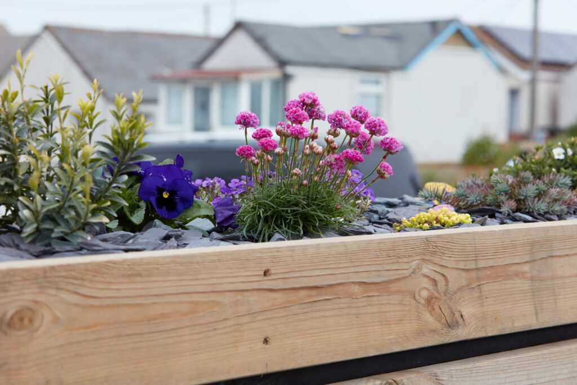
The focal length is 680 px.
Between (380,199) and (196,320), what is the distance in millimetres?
1580

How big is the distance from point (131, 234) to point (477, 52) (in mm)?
25098

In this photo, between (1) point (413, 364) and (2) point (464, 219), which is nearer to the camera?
(1) point (413, 364)

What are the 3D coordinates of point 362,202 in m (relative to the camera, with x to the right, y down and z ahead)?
(0.26, 0.04, 2.40)

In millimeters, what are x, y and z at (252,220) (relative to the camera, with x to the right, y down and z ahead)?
(-106, 83, 1978)

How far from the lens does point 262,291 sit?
60.2 inches

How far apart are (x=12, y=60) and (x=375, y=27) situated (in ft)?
58.1

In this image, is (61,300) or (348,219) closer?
(61,300)

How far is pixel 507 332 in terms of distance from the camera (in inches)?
73.7

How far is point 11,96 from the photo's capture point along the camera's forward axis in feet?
5.49

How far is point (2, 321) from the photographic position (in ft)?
4.25

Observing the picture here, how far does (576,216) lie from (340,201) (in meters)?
1.07

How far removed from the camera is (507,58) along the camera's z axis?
1351 inches

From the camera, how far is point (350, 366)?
1.74 m

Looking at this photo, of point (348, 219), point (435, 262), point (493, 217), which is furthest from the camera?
point (493, 217)

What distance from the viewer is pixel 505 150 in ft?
76.9

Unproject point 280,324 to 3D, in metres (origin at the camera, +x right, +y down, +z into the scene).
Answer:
(-0.02, 0.31, 1.56)

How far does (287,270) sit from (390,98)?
22250mm

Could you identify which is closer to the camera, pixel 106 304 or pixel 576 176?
pixel 106 304

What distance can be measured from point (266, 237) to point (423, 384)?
0.57 metres

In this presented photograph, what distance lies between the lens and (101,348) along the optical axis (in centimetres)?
138

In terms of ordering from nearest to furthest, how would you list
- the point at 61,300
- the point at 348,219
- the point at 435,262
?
the point at 61,300
the point at 435,262
the point at 348,219

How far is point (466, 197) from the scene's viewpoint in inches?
104
